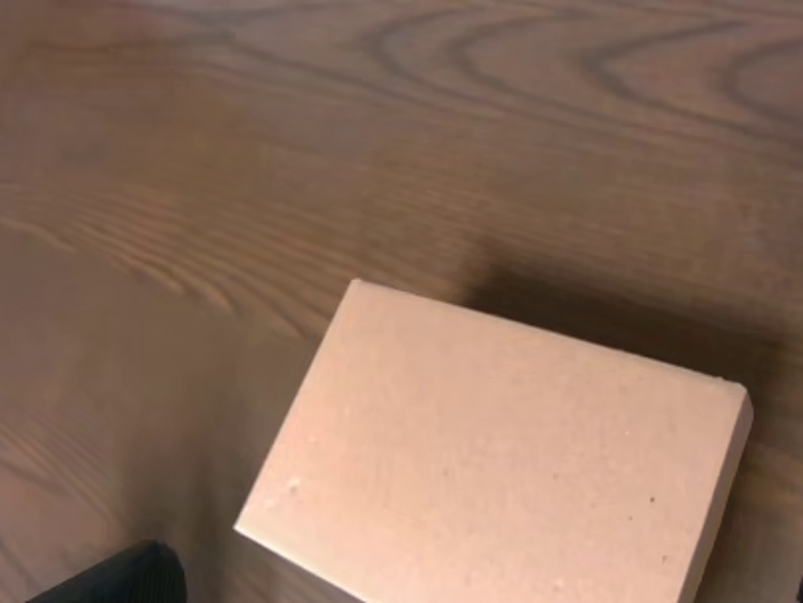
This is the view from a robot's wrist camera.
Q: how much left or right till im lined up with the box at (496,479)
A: Right by 4 millimetres
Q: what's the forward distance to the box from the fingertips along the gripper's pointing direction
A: 148 millimetres
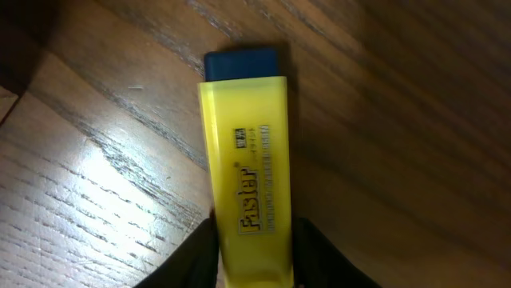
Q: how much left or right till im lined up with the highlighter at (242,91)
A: Left by 3 millimetres
